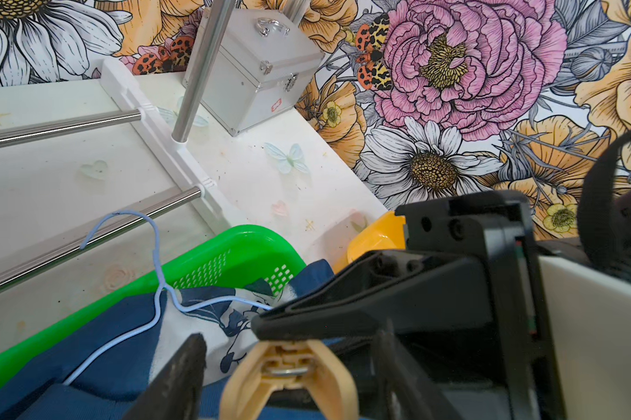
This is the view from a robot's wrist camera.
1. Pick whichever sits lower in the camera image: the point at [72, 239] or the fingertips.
the fingertips
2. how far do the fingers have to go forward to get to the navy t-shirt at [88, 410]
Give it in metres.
around 0.042 m
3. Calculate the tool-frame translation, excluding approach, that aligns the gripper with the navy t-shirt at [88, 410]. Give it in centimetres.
12.9 cm left / 11.4 cm down
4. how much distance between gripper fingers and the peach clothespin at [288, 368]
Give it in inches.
around 0.3 in
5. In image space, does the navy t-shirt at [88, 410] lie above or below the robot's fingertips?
below
